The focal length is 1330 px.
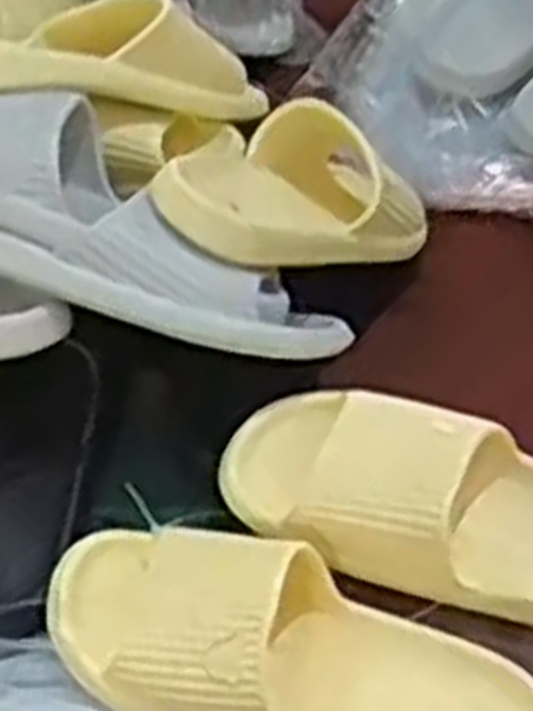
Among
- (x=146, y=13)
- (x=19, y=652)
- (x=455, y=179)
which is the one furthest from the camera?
(x=455, y=179)

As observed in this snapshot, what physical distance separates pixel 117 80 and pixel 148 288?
0.191 meters

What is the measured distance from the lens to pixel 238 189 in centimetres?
79.9

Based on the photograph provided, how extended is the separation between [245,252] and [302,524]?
164mm

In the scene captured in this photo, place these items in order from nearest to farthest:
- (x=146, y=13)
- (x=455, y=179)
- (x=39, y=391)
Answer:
1. (x=39, y=391)
2. (x=146, y=13)
3. (x=455, y=179)

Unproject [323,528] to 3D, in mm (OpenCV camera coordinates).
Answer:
(31, 94, 718)

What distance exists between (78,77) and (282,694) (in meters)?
0.415

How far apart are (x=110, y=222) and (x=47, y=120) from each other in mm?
66

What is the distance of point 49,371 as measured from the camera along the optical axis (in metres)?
0.775

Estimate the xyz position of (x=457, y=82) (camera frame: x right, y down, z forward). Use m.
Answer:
(0.145, -0.207, 1.013)

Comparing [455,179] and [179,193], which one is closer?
[179,193]

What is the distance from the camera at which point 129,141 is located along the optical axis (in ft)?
2.826

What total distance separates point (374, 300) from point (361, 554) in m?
0.253

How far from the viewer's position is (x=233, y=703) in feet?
2.118

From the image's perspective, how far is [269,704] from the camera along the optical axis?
646 millimetres

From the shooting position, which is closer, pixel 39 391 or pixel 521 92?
pixel 39 391

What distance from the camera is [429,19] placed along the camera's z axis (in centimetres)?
107.3

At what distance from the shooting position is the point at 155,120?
874 mm

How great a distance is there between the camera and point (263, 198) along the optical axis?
81.0cm

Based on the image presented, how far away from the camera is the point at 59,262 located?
74.2cm

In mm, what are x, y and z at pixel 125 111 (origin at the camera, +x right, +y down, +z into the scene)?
(-90, -156, 867)

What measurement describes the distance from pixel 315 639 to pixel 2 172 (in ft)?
1.003

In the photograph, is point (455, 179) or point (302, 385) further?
point (455, 179)
